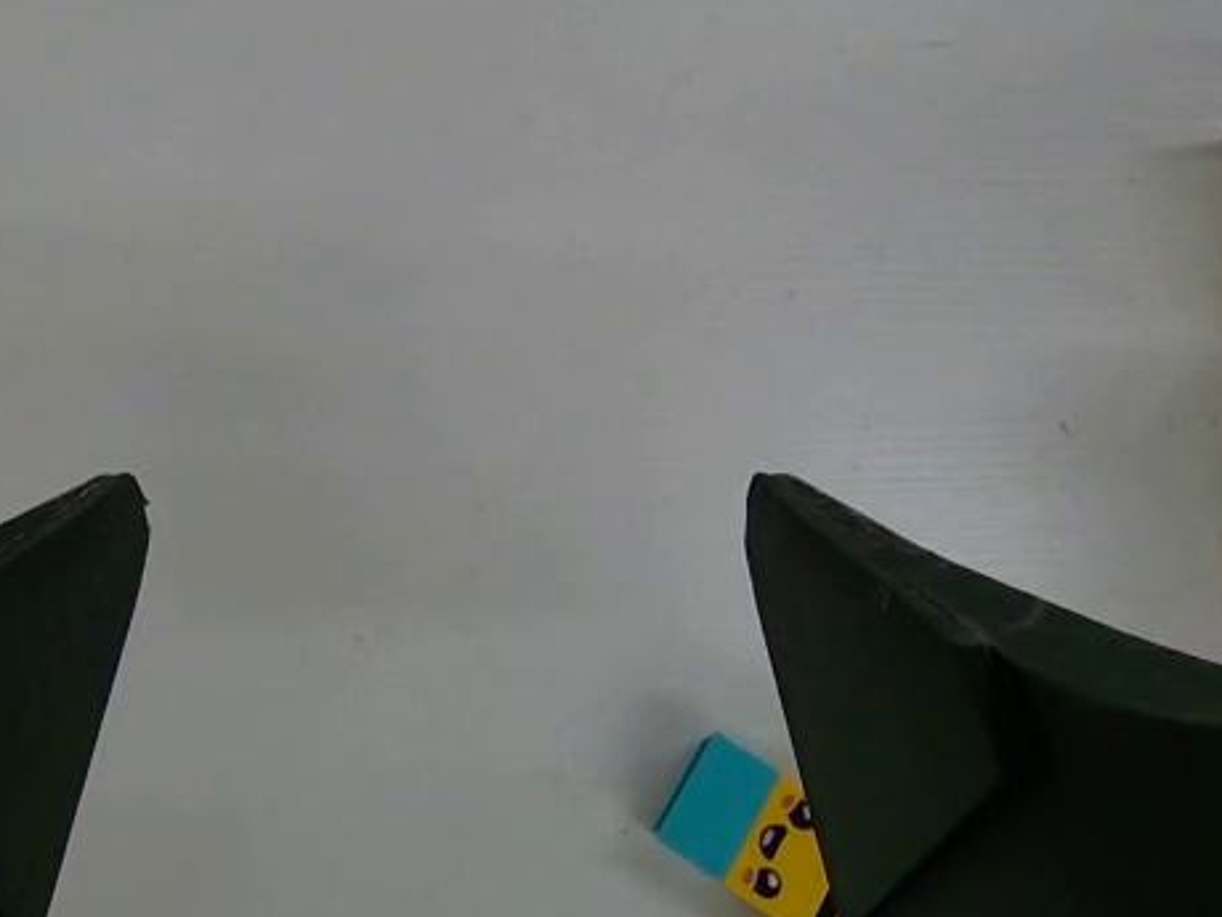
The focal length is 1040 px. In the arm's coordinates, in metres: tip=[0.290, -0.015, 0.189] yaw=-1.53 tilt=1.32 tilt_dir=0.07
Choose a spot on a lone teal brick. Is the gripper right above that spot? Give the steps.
Lone teal brick: pixel (715, 801)
Spot straight below the gripper: (533, 681)
Error right in the picture ≈ 0.048 m
Error up in the picture ≈ -0.035 m
Picture right, in the arm's axes = (cos(yaw), sin(yaw)) = (cos(-1.53), sin(-1.53)) = (0.041, -0.999)
Picture up, in the arm's axes = (-sin(yaw), cos(yaw)) = (0.999, 0.041)
Move = error right · picture right + error up · picture up = 0.048 · (0.041, -0.999) + (-0.035) · (0.999, 0.041) = (-0.033, -0.049) m
Target = tip + move = (0.290, -0.015) + (-0.033, -0.049) = (0.257, -0.064) m
Length of the move = √((-0.033)² + (-0.049)²) = 0.059 m
Lined up (within 0.02 m)? 0.059 ≥ 0.02, so no
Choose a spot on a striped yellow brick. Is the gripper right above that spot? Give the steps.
Striped yellow brick: pixel (795, 902)
Spot straight below the gripper: (533, 681)
Error right in the picture ≈ 0.065 m
Error up in the picture ≈ -0.059 m
Picture right, in the arm's axes = (cos(yaw), sin(yaw)) = (cos(-1.53), sin(-1.53)) = (0.041, -0.999)
Picture up, in the arm's axes = (-sin(yaw), cos(yaw)) = (0.999, 0.041)
Move = error right · picture right + error up · picture up = 0.065 · (0.041, -0.999) + (-0.059) · (0.999, 0.041) = (-0.056, -0.067) m
Target = tip + move = (0.290, -0.015) + (-0.056, -0.067) = (0.234, -0.082) m
Length of the move = √((-0.056)² + (-0.067)²) = 0.087 m
Lined up (within 0.02 m)? 0.087 ≥ 0.02, so no
